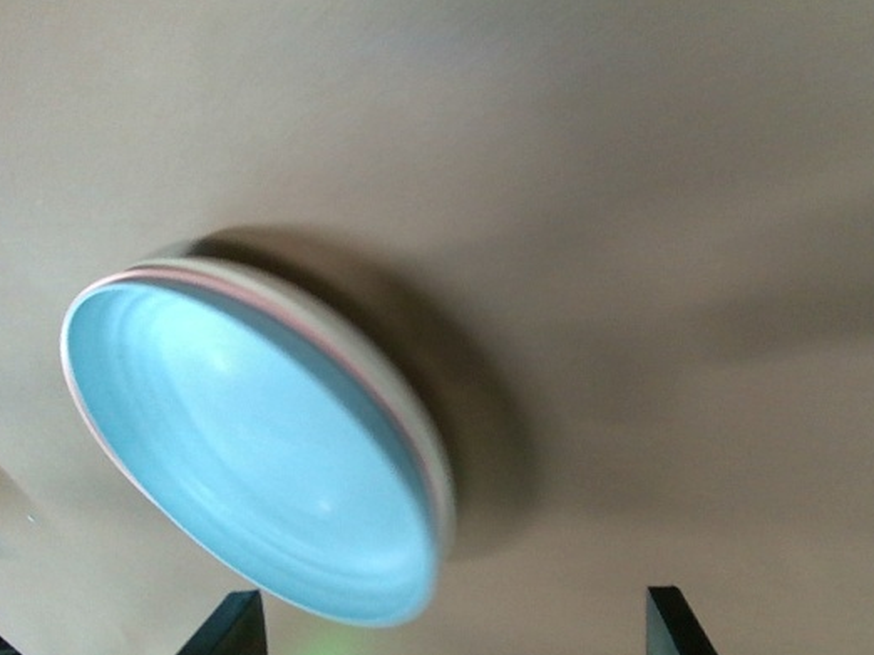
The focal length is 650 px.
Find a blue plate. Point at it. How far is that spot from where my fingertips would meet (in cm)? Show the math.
Where the fingertips would meet: at (458, 597), depth ~ 16.4 cm
Blue plate: at (246, 429), depth ~ 31.8 cm
Ahead = object depth - fingertip depth = 31.8 - 16.4 = 15.4 cm
Right of the fingertips ~ -11.4 cm
Down from the fingertips ~ -2.6 cm
Straight-line distance = sqrt(ahead**2 + right**2 + down**2) = sqrt(15.4**2 + (-11.4)**2 + (-2.6)**2) = 19.3 cm
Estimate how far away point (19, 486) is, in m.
0.585
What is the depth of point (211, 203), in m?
0.261
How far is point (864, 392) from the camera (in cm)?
19.4
